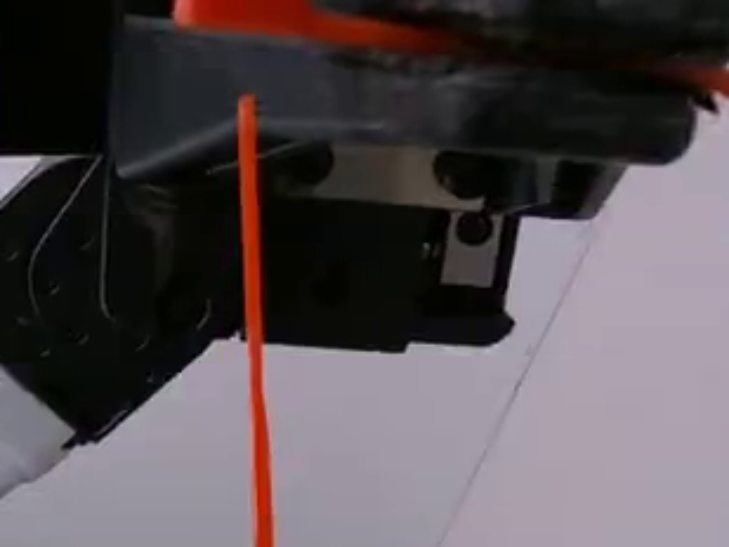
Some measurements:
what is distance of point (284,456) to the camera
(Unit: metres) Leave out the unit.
0.822
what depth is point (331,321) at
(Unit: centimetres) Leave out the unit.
14.3
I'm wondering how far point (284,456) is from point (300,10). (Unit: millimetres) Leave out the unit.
786
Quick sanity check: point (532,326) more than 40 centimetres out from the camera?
Yes
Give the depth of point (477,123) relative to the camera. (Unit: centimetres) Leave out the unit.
5.6
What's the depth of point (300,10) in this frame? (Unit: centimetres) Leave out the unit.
6.0
